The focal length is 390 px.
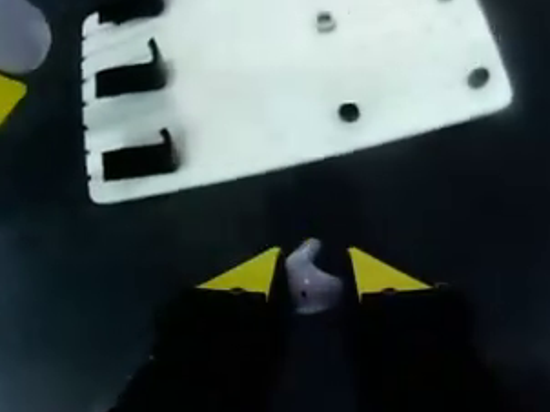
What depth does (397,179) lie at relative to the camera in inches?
8.45

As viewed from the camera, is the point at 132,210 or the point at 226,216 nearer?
the point at 226,216

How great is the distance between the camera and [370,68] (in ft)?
0.694

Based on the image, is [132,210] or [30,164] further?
[30,164]

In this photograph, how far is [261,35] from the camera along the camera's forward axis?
23.1 centimetres

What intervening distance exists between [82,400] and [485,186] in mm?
372

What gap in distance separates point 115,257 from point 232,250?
9.7cm

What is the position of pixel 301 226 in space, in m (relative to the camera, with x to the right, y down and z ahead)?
(0.015, 0.013, 0.232)

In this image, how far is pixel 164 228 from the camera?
0.259m

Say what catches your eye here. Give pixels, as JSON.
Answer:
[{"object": "earbud", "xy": [306, 279]}]

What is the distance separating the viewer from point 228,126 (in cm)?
23.9

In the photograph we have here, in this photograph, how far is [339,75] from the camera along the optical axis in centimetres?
21.7

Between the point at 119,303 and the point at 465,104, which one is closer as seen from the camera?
the point at 465,104

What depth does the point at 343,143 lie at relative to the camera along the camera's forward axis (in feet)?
0.717

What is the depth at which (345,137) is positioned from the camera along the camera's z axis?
0.715 ft

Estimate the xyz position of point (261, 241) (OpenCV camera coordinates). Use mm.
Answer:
(-9, 22, 239)

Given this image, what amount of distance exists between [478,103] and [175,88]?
19.5cm

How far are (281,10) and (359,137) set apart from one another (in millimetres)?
99
